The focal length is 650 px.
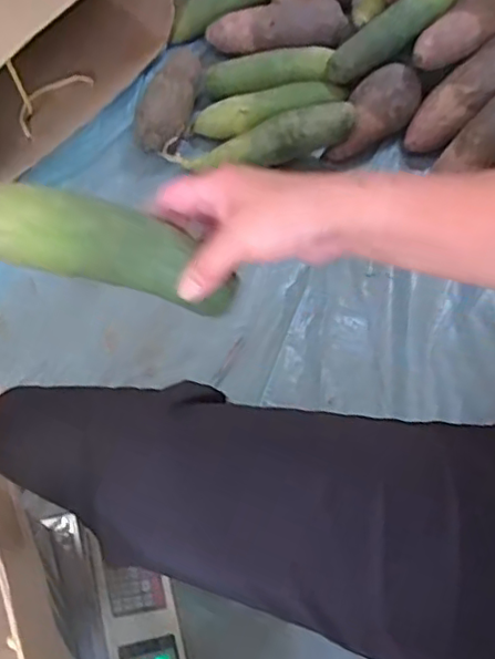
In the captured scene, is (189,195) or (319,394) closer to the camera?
(189,195)

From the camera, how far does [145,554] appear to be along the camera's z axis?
0.37 metres

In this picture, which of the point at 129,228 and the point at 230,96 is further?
the point at 230,96

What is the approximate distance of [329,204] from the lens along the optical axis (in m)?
0.40

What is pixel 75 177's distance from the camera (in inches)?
33.88

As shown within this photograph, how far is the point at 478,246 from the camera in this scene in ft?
1.29

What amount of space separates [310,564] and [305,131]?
1.988 feet

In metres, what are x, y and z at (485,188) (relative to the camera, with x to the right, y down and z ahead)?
(0.130, -0.075, 0.391)

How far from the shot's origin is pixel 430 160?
36.33 inches

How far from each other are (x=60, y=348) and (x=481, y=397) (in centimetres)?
51.0

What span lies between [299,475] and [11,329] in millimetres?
516

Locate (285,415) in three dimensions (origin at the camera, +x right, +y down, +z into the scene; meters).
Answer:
(0.024, 0.057, 0.422)

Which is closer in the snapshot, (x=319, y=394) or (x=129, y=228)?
(x=129, y=228)

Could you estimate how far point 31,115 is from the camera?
88.0cm

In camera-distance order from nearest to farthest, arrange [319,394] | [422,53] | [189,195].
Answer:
[189,195] < [319,394] < [422,53]

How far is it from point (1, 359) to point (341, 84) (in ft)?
1.83

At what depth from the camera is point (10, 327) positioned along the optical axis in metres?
0.78

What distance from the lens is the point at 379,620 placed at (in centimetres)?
37.0

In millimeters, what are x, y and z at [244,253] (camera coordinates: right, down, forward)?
(-3, -46, 413)

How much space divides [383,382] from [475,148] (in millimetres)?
293

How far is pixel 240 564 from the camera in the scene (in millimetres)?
370

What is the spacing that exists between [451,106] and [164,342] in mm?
463

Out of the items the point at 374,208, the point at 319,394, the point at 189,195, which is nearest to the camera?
the point at 374,208
